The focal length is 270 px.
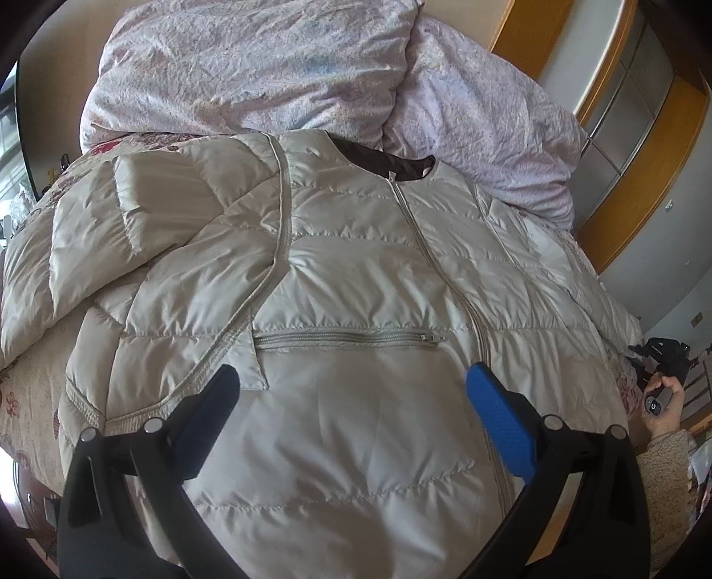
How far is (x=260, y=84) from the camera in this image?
0.334 meters

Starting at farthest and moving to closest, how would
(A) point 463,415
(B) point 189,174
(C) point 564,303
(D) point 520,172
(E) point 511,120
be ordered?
(D) point 520,172 > (E) point 511,120 > (C) point 564,303 > (B) point 189,174 > (A) point 463,415

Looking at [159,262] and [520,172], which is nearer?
[159,262]

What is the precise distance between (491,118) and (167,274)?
22.43 inches

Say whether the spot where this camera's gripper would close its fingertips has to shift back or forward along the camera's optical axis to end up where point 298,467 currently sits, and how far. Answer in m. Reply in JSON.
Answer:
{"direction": "back", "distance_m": 0.021}

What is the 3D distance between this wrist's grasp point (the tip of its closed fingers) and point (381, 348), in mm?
38

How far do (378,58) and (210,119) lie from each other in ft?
0.987

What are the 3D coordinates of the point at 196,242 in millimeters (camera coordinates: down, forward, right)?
(-38, 189, -125)

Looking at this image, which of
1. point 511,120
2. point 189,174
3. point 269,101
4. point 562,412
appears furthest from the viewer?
point 511,120

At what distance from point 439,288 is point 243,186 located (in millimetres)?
221

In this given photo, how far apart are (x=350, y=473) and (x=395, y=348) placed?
3.21 inches

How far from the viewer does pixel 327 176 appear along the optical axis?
314 mm

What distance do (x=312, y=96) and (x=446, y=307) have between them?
1.246 feet

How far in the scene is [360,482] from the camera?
0.372ft

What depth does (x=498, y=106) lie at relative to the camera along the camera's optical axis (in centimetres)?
39.7

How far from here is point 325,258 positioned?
0.195 metres

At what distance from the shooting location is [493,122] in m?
0.407

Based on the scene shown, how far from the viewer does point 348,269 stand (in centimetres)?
19.4

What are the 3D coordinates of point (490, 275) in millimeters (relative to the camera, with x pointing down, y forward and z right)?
(-16, 264, 144)

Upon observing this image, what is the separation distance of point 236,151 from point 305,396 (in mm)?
304

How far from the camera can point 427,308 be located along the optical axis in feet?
0.641

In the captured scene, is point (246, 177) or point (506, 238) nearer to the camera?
point (246, 177)

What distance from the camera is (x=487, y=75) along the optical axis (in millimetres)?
373

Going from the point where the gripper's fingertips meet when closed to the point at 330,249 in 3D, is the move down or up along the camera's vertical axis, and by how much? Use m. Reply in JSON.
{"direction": "up", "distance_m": 0.067}

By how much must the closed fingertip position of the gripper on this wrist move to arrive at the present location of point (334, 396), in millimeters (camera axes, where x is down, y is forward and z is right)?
(21, 5, -10)

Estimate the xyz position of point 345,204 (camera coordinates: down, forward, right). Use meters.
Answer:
(-0.092, 0.283, -0.009)

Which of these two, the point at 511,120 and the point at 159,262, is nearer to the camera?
the point at 159,262
